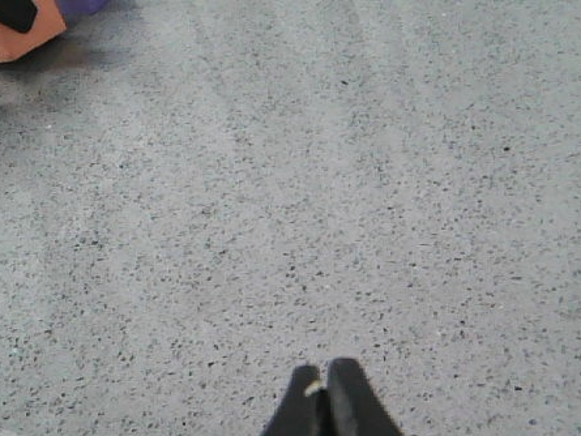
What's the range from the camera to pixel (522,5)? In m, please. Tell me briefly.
Estimated at 0.441 m.
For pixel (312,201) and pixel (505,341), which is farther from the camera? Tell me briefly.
Farther: pixel (312,201)
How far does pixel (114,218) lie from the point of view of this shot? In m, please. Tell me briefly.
Close to 0.380 m.
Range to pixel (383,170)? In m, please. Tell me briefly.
It's about 0.354 m away.
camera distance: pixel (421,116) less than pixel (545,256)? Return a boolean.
False
